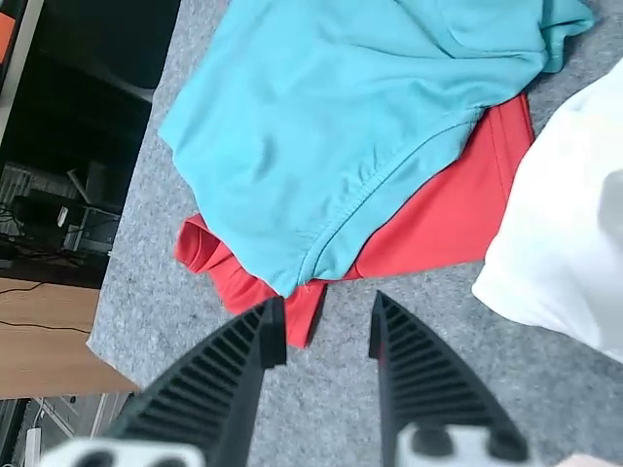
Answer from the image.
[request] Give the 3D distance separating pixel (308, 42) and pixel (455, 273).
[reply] About 18.2 centimetres
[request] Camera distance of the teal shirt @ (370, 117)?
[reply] About 27.3 centimetres
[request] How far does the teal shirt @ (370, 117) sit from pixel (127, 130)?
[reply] About 90.6 centimetres
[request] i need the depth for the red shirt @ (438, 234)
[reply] About 24.3 centimetres
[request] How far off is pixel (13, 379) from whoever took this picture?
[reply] About 117.4 centimetres
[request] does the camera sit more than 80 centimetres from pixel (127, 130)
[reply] Yes
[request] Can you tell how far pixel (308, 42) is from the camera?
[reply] About 29.9 centimetres
